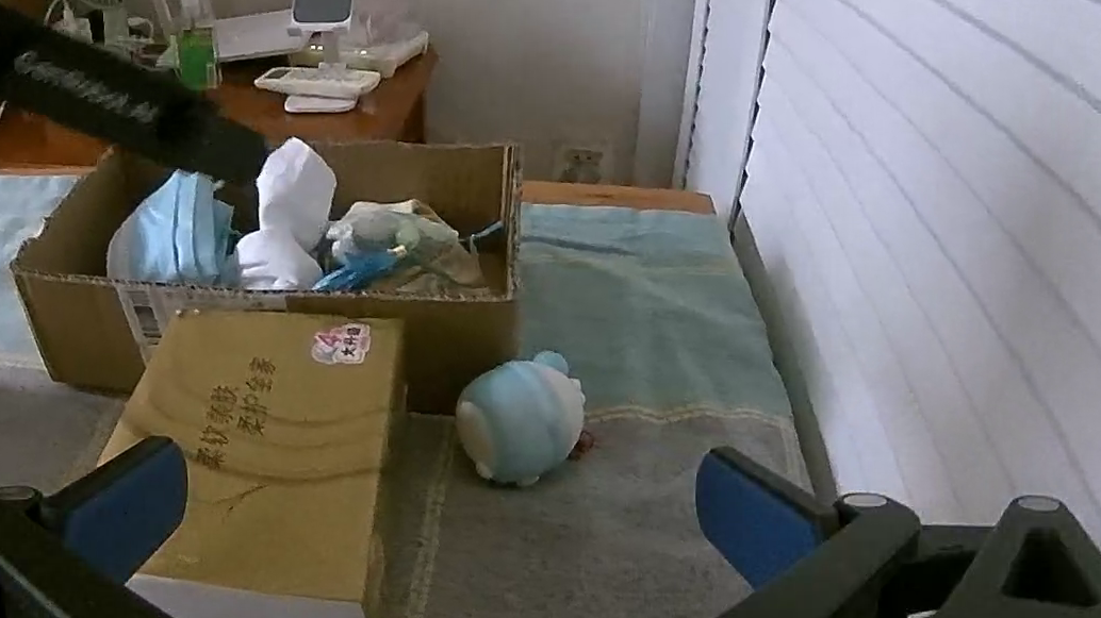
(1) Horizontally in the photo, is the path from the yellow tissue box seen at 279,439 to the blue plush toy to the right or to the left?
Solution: Right.
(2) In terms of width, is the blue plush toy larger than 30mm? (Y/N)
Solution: Y.
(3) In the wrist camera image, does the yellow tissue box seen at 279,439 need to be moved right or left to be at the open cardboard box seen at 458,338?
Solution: Right.
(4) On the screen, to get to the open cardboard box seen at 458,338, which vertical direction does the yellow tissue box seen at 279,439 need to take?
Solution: Up.
